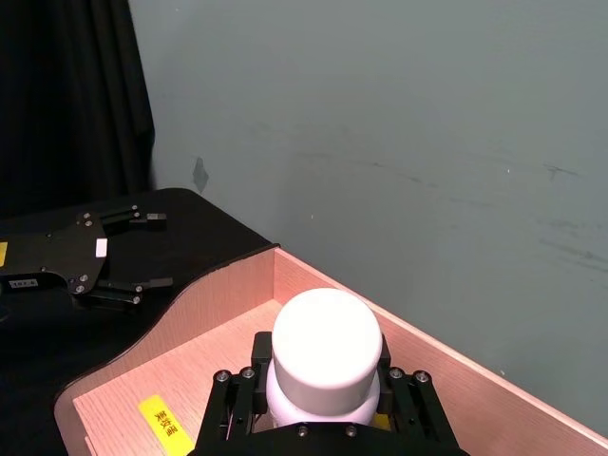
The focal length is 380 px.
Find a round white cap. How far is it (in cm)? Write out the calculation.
Location: (326, 332)
Edge pixels: (327, 289), (327, 415)
Size in the image = 415 - 289 = 126 px
Actual size ~ 4.0 cm
Distance = focal length * actual size / size in the image = 380 * 4.0 / 126 = 12.1 cm
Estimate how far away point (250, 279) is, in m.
0.323
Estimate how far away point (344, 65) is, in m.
0.422
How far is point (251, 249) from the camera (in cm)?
60.8
